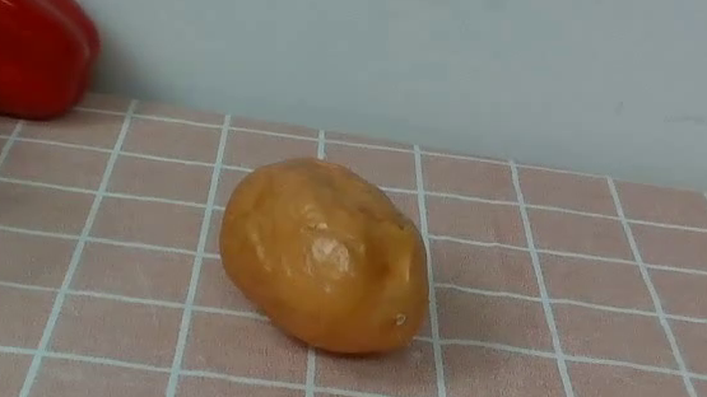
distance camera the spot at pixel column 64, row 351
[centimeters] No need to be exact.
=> 40 centimeters
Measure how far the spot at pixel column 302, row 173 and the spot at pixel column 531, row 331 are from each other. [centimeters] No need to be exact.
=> 11 centimeters
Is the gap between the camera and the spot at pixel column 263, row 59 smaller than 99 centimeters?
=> yes
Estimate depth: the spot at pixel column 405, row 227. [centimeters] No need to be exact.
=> 41 centimeters
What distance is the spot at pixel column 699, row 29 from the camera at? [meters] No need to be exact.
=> 0.57 meters
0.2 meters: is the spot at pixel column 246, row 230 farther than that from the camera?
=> yes
